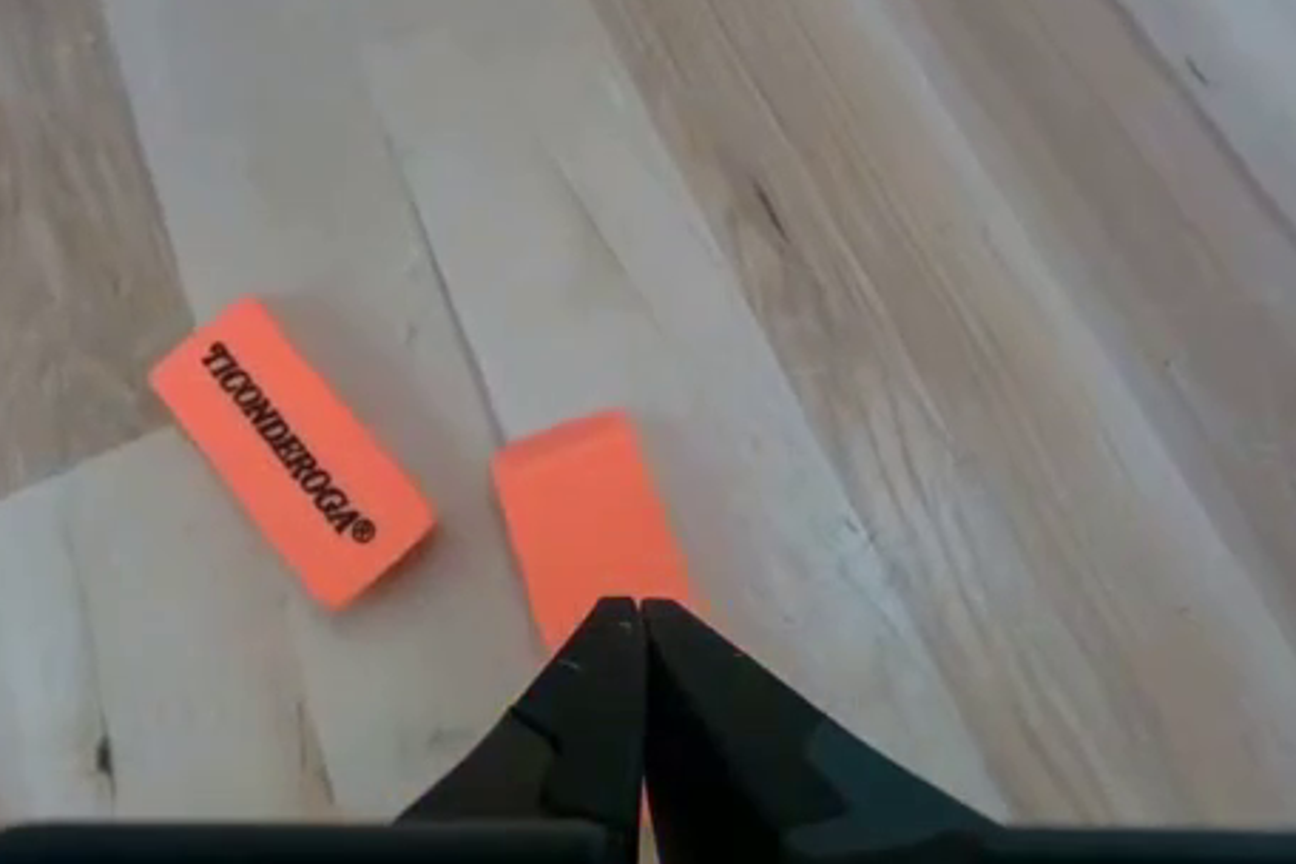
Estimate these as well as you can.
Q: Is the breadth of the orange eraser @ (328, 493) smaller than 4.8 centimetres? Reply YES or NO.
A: YES
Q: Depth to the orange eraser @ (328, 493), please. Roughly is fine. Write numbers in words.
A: Fourteen centimetres
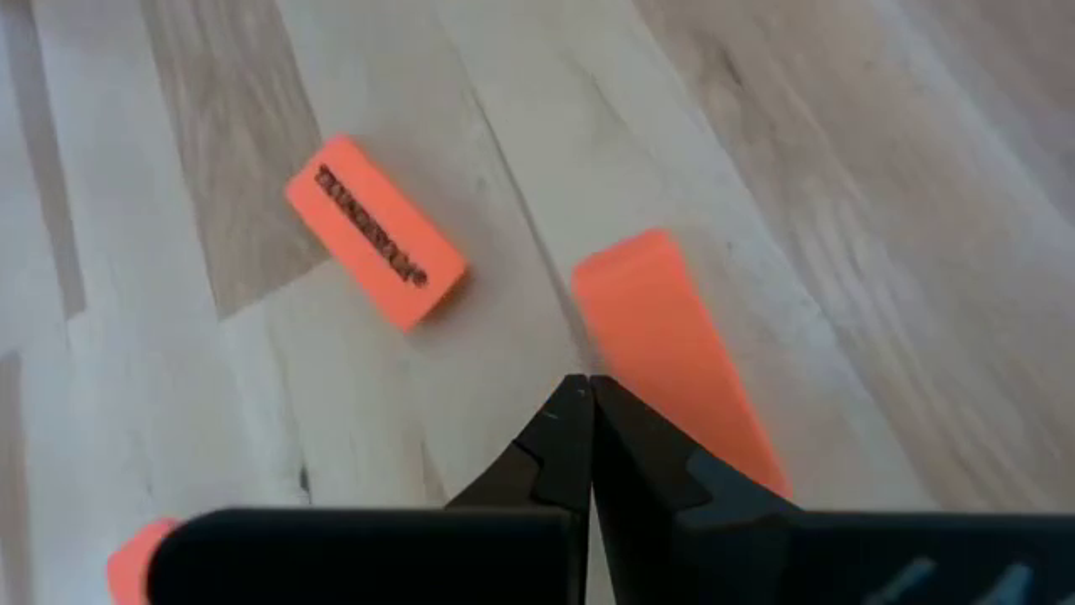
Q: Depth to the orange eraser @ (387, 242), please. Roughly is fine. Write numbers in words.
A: Twelve centimetres
